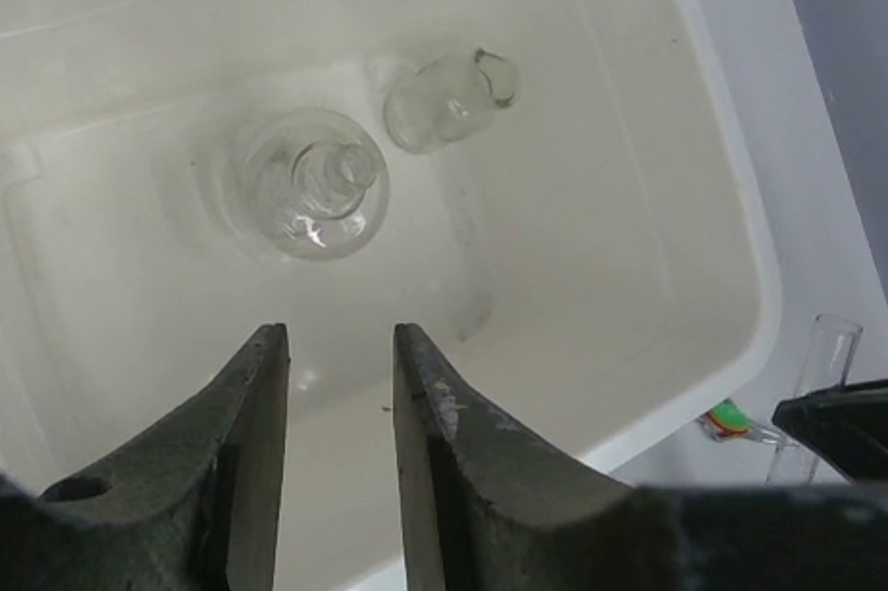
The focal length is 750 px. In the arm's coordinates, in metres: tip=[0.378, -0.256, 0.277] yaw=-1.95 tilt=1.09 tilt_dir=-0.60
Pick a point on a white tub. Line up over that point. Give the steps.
White tub: at (26, 89)
Where the gripper would land: (143, 355)
Error right in the picture ≈ -0.063 m
Error up in the picture ≈ 0.109 m
Picture right, in the arm's axes = (cos(yaw), sin(yaw)) = (cos(-1.95), sin(-1.95)) = (-0.370, -0.929)
Picture up, in the arm's axes = (-sin(yaw), cos(yaw)) = (0.929, -0.370)
Move = error right · picture right + error up · picture up = -0.063 · (-0.370, -0.929) + 0.109 · (0.929, -0.370) = (0.125, 0.018) m
Goal = tip + move = (0.378, -0.256) + (0.125, 0.018) = (0.503, -0.238) m
Length of the move = √(0.125² + 0.018²) = 0.126 m
Lined up before the move (within 0.02 m)? 0.126 ≥ 0.02, so no
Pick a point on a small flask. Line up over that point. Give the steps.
Small flask: at (449, 99)
Where the gripper would land: (143, 355)
Error right in the picture ≈ 0.147 m
Error up in the picture ≈ 0.136 m
Picture right, in the arm's axes = (cos(yaw), sin(yaw)) = (cos(-1.95), sin(-1.95)) = (-0.370, -0.929)
Picture up, in the arm's axes = (-sin(yaw), cos(yaw)) = (0.929, -0.370)
Move = error right · picture right + error up · picture up = 0.147 · (-0.370, -0.929) + 0.136 · (0.929, -0.370) = (0.072, -0.187) m
Goal = tip + move = (0.378, -0.256) + (0.072, -0.187) = (0.450, -0.443) m
Length of the move = √(0.072² + (-0.187)²) = 0.200 m
Lined up before the move (within 0.02 m)? 0.200 ≥ 0.02, so no
